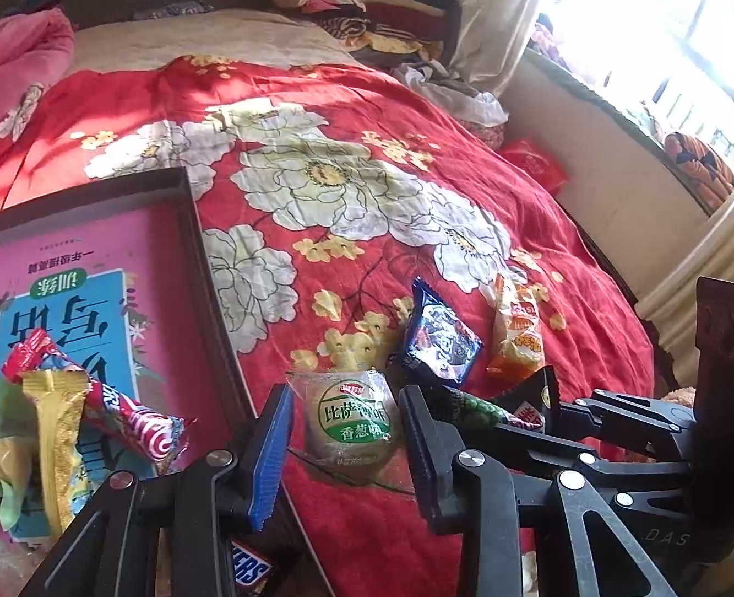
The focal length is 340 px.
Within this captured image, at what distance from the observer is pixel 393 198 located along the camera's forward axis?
30.7 centimetres

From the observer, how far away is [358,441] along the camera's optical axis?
4.33 inches

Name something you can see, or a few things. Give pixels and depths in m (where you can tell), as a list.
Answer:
- bright window (659, 28)
- green label (348, 419): 0.112 m
- shallow grey cardboard box lid (191, 221): 0.214 m
- orange rice-cracker packet (519, 337): 0.229 m
- dark blue sandwich-cookie packet (439, 342): 0.209 m
- yellow foil candy packet (56, 425)

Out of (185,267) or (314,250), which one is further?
(314,250)

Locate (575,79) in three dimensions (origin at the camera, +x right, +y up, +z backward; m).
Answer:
(0.993, 1.031, -1.128)

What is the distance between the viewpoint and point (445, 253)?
10.99 inches

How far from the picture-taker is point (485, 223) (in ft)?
1.09

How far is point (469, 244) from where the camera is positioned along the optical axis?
30.2 cm

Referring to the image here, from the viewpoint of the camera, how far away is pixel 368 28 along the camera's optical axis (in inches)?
48.15

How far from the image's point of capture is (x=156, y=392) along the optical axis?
157mm

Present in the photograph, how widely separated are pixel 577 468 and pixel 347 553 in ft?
0.39

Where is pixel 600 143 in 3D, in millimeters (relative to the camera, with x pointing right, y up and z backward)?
(1077, 712, -1167)

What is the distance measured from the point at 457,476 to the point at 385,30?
1797 millimetres

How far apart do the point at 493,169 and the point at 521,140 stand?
1.32m

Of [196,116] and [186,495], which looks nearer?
[186,495]

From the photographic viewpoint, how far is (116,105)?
316 mm

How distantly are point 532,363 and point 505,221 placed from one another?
0.19m

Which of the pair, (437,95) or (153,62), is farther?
(437,95)
